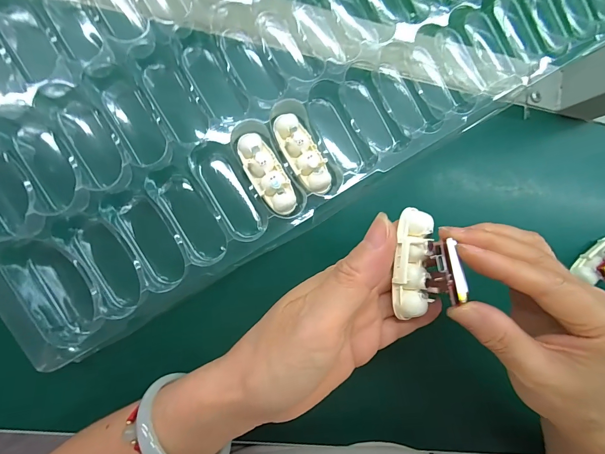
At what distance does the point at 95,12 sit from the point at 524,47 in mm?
345

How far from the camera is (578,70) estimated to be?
0.895 ft

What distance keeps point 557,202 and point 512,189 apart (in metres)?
0.05

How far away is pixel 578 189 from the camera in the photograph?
0.29m

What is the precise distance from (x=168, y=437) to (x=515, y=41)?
388 mm

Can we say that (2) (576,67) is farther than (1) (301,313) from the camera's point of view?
Yes

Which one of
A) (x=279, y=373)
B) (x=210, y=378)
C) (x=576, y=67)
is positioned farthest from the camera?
(x=576, y=67)

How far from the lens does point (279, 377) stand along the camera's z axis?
0.14m

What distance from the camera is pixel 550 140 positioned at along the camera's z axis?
28.8 centimetres

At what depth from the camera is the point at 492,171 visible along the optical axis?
27.8 cm

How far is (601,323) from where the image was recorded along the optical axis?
0.501ft

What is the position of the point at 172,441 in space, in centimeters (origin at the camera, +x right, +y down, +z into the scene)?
(-6.5, 10.7, 16.1)

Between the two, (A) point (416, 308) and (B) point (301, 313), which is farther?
(A) point (416, 308)

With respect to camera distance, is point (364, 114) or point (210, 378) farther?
point (364, 114)

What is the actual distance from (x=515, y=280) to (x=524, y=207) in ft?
0.52

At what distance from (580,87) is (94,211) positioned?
0.40 m

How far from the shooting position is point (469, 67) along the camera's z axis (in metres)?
0.27

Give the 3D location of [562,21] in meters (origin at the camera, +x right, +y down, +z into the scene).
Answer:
(0.229, -0.180, 0.284)

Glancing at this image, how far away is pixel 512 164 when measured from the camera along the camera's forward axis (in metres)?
0.28

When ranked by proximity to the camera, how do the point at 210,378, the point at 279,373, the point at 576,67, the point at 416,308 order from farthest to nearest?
1. the point at 576,67
2. the point at 416,308
3. the point at 210,378
4. the point at 279,373

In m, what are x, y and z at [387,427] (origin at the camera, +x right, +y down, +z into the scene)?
(0.073, 0.171, 0.276)

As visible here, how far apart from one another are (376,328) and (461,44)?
0.802ft

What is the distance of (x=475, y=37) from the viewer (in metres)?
0.28
